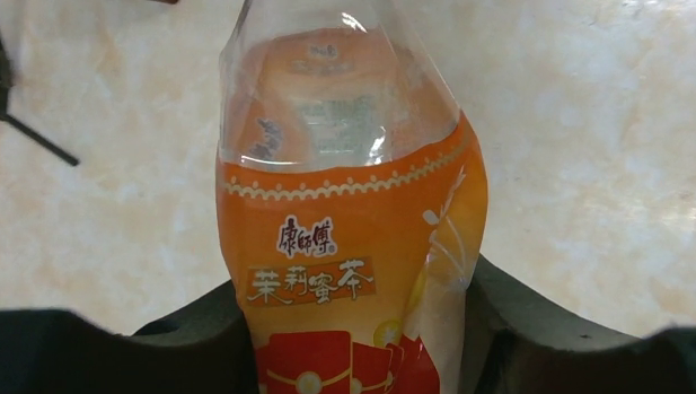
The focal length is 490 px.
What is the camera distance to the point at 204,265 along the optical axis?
37.4 cm

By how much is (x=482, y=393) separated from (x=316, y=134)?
0.175ft

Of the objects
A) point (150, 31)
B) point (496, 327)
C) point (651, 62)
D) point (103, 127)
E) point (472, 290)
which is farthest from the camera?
point (103, 127)

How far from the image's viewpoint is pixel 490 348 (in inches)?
3.08

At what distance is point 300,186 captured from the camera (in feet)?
0.272

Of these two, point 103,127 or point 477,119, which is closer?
point 477,119

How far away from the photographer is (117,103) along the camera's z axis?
0.396m

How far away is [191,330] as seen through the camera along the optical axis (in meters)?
0.074

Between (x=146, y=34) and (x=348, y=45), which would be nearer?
(x=348, y=45)

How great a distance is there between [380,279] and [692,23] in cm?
26.0

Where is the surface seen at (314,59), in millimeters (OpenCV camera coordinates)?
(-6, -25, 88)

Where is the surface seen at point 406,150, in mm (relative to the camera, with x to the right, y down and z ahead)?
(10, -8, 86)

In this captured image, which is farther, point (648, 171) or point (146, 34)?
point (146, 34)

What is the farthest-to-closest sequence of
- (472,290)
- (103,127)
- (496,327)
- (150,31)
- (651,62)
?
(103,127) > (150,31) > (651,62) > (472,290) > (496,327)

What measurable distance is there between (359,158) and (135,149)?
0.353m

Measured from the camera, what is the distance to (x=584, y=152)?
0.881ft

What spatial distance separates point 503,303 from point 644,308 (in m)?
0.225

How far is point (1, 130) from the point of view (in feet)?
1.478

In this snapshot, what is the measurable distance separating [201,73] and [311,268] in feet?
1.040

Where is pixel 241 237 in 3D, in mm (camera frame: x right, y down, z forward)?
(-18, 7, 83)

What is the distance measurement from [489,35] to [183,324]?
0.261 meters

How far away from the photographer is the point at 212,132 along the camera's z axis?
363 mm

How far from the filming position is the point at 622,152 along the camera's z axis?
0.857ft
